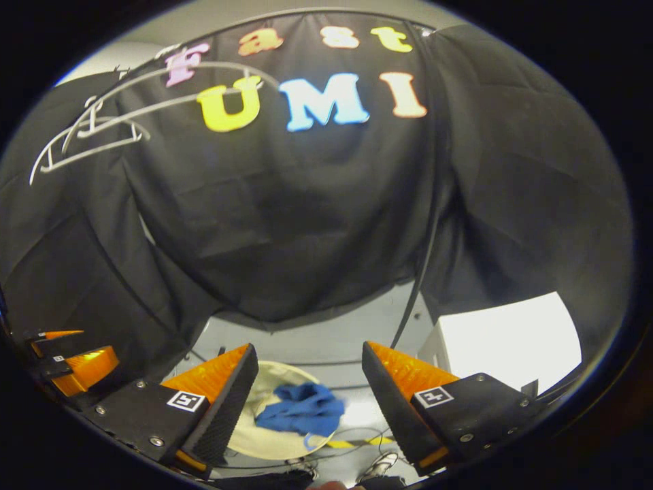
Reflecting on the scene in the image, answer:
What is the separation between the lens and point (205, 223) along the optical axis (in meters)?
0.97

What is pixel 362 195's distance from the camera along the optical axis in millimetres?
992

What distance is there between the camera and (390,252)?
1.23m

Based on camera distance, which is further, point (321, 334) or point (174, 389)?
point (321, 334)

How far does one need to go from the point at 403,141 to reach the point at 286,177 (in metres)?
0.59

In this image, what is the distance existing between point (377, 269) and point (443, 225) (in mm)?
488

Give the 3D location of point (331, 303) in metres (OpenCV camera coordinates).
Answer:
(0.035, 0.404, 1.286)

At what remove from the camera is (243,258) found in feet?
3.55

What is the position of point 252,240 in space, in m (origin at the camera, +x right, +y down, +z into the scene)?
(-0.365, -0.026, 1.043)

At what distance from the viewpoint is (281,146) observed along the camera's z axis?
2.938ft

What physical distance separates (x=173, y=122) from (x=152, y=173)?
12.73 inches

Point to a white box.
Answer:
(507, 337)

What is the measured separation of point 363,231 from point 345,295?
1.558 feet

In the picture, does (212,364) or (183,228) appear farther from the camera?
(183,228)

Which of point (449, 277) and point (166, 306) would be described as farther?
point (449, 277)

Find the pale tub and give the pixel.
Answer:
(254, 442)

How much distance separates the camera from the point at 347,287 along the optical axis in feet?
4.14

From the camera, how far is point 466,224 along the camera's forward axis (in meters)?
0.97

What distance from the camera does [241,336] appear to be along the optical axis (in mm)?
1129
